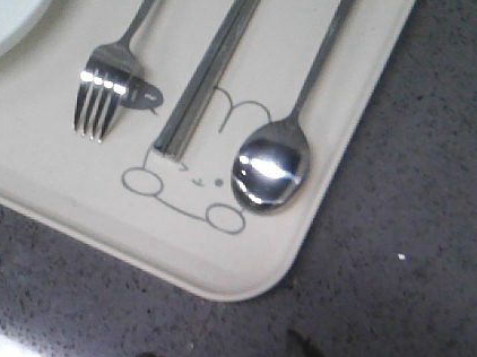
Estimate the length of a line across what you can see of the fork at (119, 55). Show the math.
True size ≈ 2.3 cm
Opposite edges: (102, 45), (142, 69)
Apparent size = √((142 − 102)² + (69 − 45)²) = 47 px
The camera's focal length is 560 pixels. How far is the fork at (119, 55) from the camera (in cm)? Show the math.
Depth = focal length × true size ÷ apparent size = 560 × 2.3 ÷ 47 = 27.4 cm
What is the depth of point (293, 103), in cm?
29.2
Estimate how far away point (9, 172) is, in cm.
28.7
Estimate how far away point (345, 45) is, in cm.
29.8
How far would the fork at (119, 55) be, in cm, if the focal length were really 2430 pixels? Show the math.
Depth = focal length × true size ÷ apparent size = 2430 × 2.3 ÷ 47 = 118.9 cm
